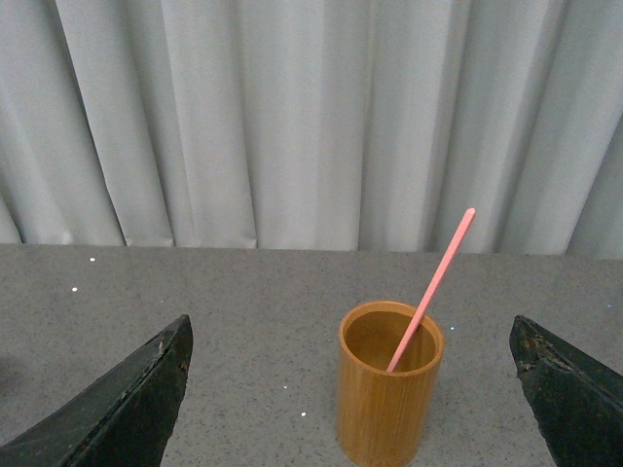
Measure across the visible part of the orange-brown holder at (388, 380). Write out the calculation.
Real span ≈ 7.5 cm
Opposite edges: (338, 382), (433, 385)
Apparent span = √((433 − 338)² + (385 − 382)²) = 95 px
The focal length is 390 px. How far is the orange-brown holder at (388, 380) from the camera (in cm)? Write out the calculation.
Depth = focal length × real span / apparent span = 390 × 7.5 / 95 = 30.8 cm
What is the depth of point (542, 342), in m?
0.087
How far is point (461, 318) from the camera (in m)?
0.509
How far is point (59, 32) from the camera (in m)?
0.506
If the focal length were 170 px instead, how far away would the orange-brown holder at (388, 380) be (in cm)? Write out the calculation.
Depth = focal length × real span / apparent span = 170 × 7.5 / 95 = 13.4 cm
